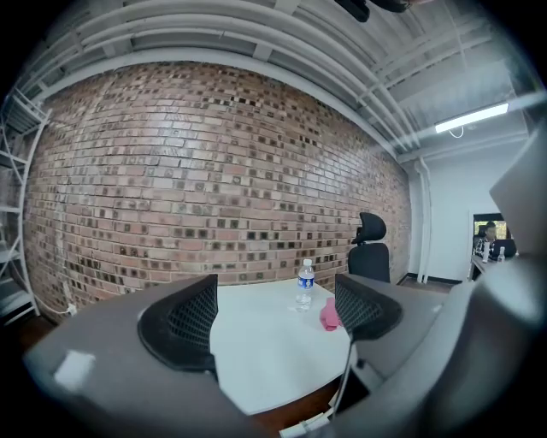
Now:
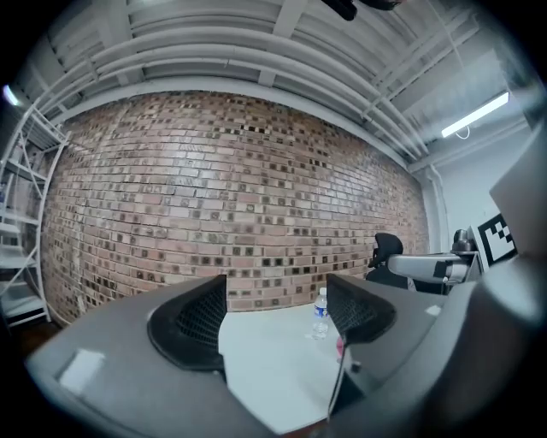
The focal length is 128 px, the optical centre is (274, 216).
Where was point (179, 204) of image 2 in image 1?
[162, 175]
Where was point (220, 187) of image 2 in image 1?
[205, 158]
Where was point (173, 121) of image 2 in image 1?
[160, 91]
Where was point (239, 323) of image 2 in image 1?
[226, 299]
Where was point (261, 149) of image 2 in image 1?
[250, 121]
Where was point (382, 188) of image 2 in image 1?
[370, 173]
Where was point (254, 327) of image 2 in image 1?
[238, 299]
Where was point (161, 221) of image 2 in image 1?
[145, 193]
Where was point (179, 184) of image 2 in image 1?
[164, 154]
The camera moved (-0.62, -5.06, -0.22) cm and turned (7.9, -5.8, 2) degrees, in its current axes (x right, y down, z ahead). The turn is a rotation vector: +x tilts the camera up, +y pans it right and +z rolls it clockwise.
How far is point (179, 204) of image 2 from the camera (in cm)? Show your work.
Same point in image 1: (162, 175)
Lens distortion: too large to triangulate
Estimated depth ≈ 59.7 cm
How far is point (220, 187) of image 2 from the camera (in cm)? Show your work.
Same point in image 1: (205, 158)
Lens distortion: too large to triangulate
Estimated depth ≈ 68.2 cm
